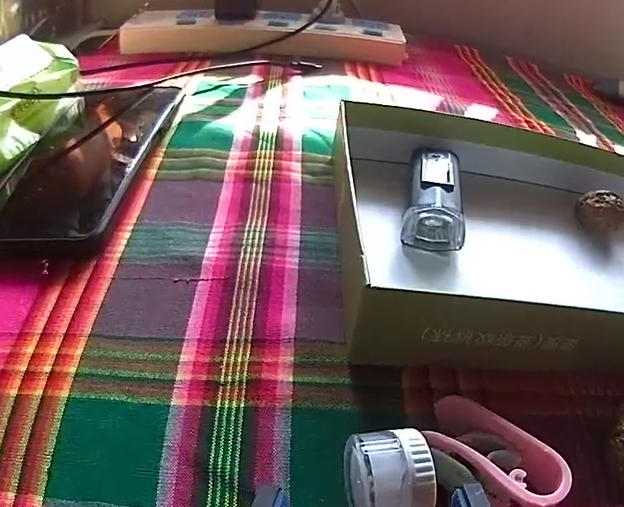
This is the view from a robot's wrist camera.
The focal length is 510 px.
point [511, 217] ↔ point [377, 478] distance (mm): 180
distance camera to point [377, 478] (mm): 113
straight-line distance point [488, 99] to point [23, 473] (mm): 416
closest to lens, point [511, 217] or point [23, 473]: point [23, 473]
